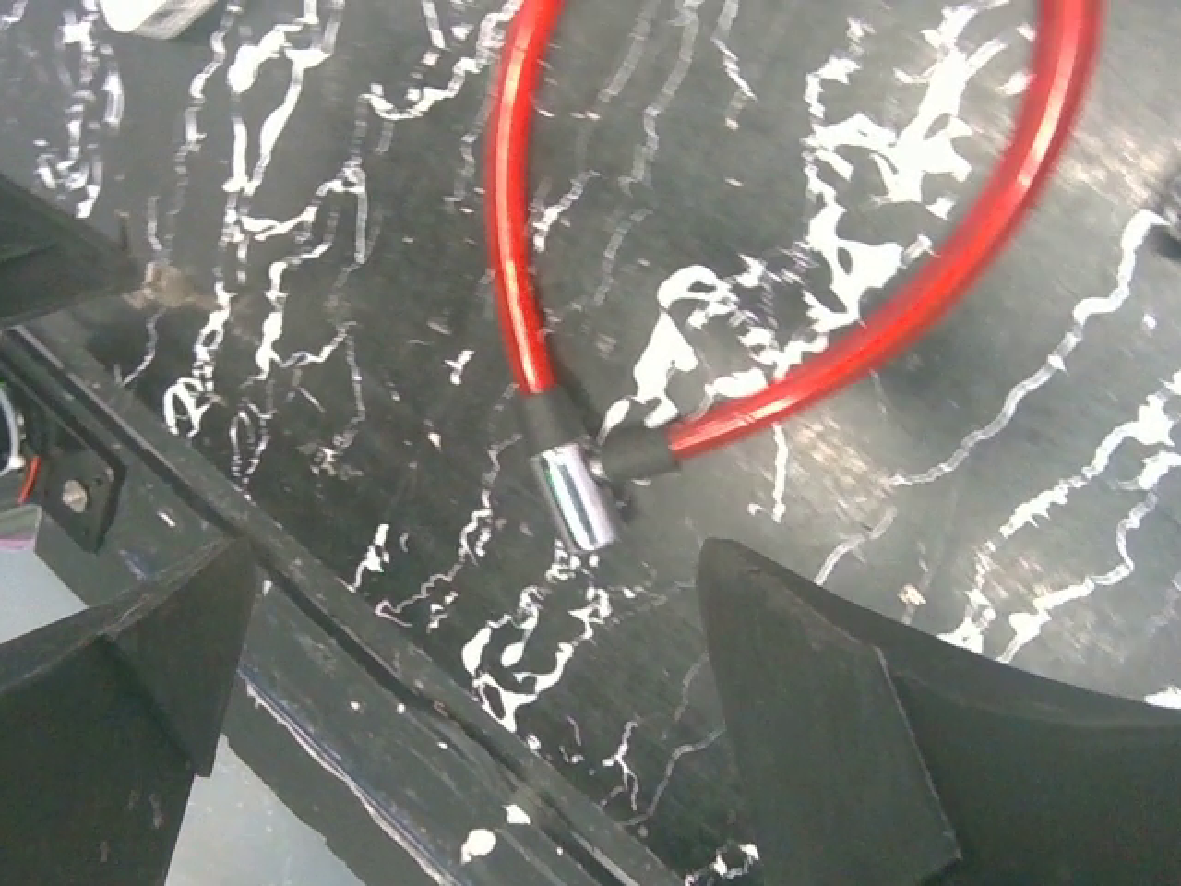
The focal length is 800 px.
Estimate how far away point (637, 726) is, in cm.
32.7
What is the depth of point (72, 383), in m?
0.459
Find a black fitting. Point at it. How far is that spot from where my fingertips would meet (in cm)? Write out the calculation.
Where the fingertips would meet: pixel (442, 546), depth ≈ 14.9 cm
Black fitting: pixel (637, 456), depth ≈ 28.3 cm
Ahead = object depth - fingertip depth = 28.3 - 14.9 = 13.4 cm
Right of the fingertips ≈ 6.2 cm
Down from the fingertips ≈ -1.6 cm
Total distance = √(ahead² + right² + down²) = √(13.4² + 6.2² + (-1.6)²) = 14.9 cm
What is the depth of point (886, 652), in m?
0.087
